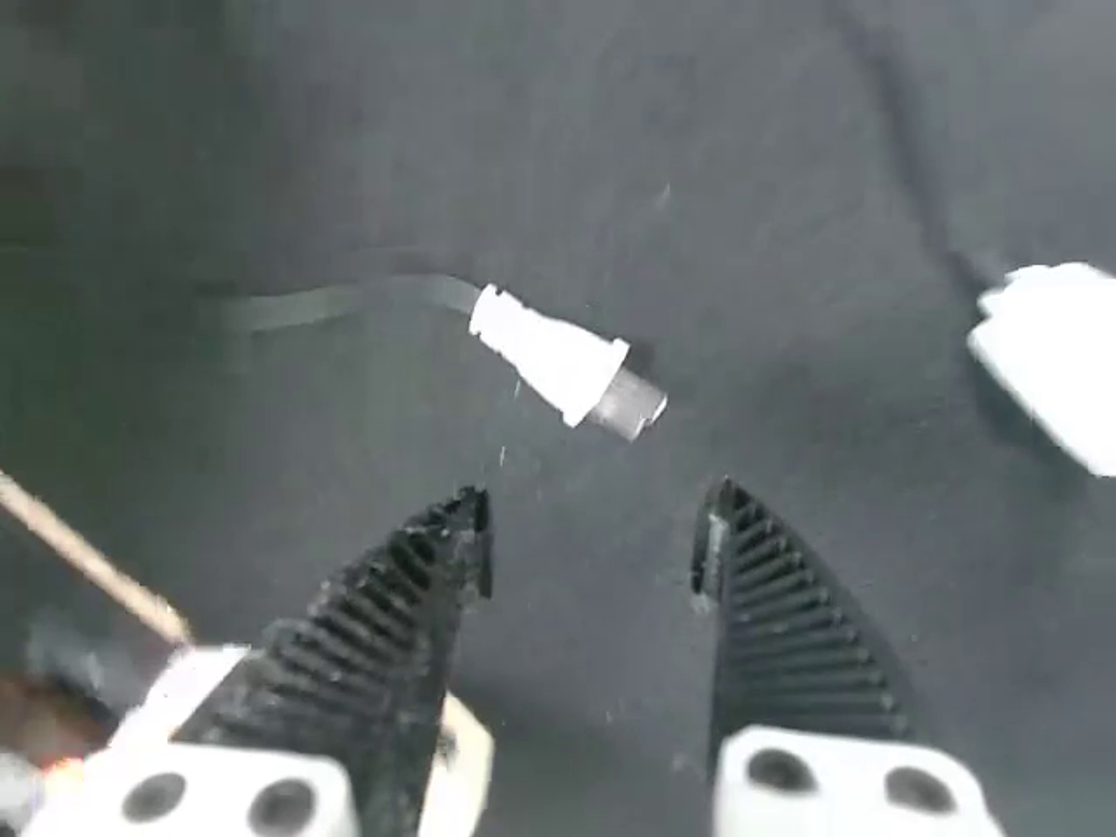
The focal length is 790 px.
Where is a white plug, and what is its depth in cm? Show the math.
Pixel: (567, 365)
Edges: (495, 286), (643, 428)
Size in pixels = √((643 − 495)² + (428 − 286)²) = 205 px
Real size ≈ 5.7 cm
Depth = focal length × real size / size in pixels = 790 × 5.7 / 205 = 22.0 cm
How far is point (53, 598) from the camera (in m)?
0.248
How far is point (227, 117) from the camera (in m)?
0.185
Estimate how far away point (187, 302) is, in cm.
20.5
